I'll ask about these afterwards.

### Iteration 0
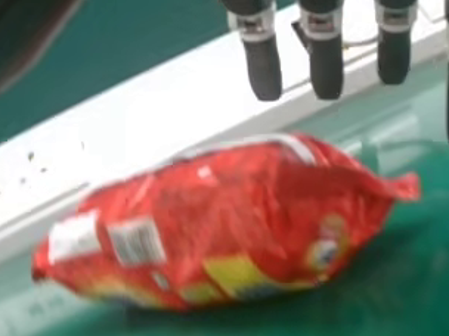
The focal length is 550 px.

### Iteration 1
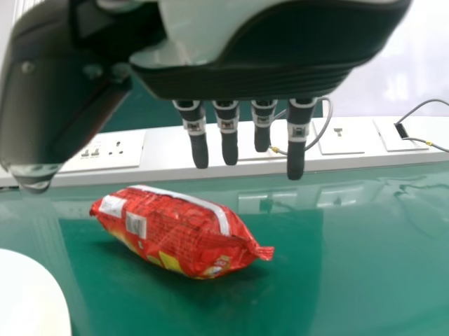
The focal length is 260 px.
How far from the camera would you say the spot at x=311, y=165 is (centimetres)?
The camera is 44.8 cm from the spot at x=311, y=165.
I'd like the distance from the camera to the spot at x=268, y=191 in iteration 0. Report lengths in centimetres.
It's 16.4 cm away.
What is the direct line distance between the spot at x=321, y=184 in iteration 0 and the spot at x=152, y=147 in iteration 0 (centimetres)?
Best guess: 31.1 cm.
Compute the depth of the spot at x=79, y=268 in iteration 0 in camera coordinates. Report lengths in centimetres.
Approximately 22.3 cm.
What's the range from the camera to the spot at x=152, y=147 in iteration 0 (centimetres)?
46.4 cm from the camera.
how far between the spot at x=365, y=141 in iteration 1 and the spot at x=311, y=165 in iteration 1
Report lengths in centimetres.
Straight line: 13.3 cm.
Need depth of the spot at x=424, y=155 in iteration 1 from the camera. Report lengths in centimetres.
46.9 cm or so.
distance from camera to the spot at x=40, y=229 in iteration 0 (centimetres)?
45.5 cm.
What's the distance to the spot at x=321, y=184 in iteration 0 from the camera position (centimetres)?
The camera is 16.7 cm from the spot at x=321, y=184 in iteration 0.
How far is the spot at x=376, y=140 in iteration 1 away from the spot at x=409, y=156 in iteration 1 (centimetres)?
Around 7.7 cm.
